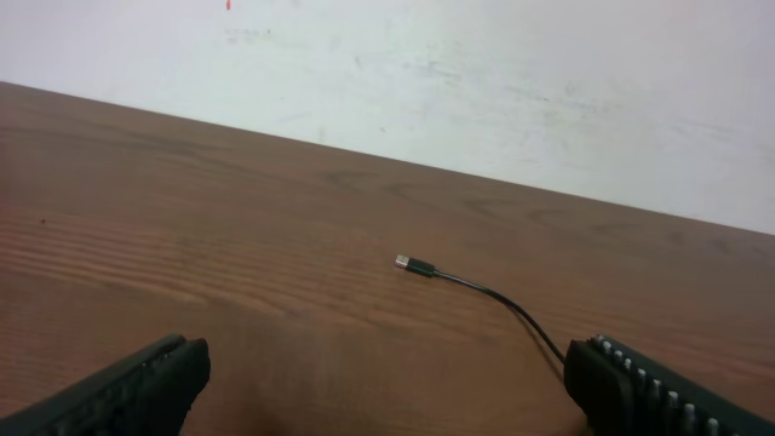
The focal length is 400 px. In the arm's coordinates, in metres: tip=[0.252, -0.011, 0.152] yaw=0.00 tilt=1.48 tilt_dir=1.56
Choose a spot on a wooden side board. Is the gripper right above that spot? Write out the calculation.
Wooden side board: at (197, 229)
Going straight down, the gripper lands: below the picture
Offset right in the picture: about -0.153 m
Offset up in the picture: about 0.252 m
Picture right, in the arm's axes = (cos(yaw), sin(yaw)) = (cos(0.00), sin(0.00)) = (1.000, 0.000)
Picture up, in the arm's axes = (-sin(yaw), cos(yaw)) = (0.000, 1.000)
Move = offset right * picture right + offset up * picture up = -0.153 * (1.000, 0.000) + 0.252 * (0.000, 1.000) = (-0.153, 0.252) m
Target = tip + move = (0.252, -0.011) + (-0.153, 0.252) = (0.099, 0.241) m
Distance to move = sqrt((-0.153)^2 + 0.252^2) = 0.295 m
Lined up (within 0.02 m)? 0.295 >= 0.02, so no
